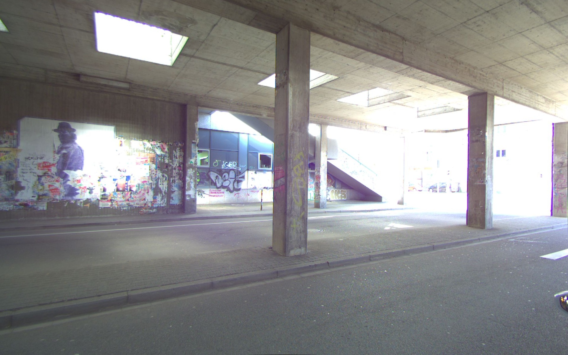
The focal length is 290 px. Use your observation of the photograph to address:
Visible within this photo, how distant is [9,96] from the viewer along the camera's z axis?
31.1ft

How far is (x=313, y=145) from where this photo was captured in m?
16.3

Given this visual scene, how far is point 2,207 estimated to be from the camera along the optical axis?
9433mm

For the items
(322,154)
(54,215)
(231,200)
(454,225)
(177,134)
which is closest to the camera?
(454,225)

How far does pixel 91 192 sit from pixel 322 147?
10.8 meters

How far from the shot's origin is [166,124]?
471 inches

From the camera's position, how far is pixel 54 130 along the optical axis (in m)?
10.1

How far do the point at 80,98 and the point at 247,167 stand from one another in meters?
9.04

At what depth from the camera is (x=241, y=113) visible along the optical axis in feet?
45.7

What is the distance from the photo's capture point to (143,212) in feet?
38.0

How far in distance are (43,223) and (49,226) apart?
0.21 meters

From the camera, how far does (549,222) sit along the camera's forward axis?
1022 centimetres

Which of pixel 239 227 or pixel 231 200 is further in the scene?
pixel 231 200

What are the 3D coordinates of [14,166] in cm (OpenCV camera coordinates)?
(-892, -40, 957)

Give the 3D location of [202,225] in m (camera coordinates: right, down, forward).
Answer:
(-2.67, 1.40, 9.33)

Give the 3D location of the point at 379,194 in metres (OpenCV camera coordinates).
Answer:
(6.76, 1.03, 21.17)

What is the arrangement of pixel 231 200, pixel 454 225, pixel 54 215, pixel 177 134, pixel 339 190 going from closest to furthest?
pixel 454 225
pixel 54 215
pixel 177 134
pixel 231 200
pixel 339 190

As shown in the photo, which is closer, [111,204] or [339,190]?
[111,204]

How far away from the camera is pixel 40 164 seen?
990 centimetres

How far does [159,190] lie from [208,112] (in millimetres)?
6035

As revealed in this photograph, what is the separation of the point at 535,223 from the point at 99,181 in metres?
15.6

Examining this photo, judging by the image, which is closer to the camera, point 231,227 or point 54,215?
point 231,227

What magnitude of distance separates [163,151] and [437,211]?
1291 cm
